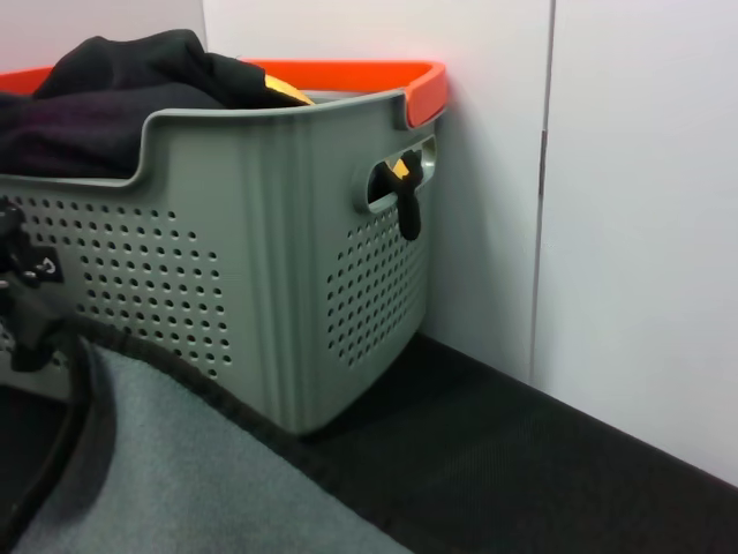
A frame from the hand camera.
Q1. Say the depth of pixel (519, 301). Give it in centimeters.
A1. roughly 51.3 cm

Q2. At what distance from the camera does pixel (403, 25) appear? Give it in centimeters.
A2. roughly 51.9 cm

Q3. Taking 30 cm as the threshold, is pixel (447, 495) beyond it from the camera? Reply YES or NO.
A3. YES

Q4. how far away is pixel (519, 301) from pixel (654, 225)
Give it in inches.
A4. roughly 4.7 in

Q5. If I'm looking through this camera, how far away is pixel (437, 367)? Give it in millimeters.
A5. roughly 516 mm

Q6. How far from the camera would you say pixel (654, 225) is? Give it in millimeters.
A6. roughly 422 mm

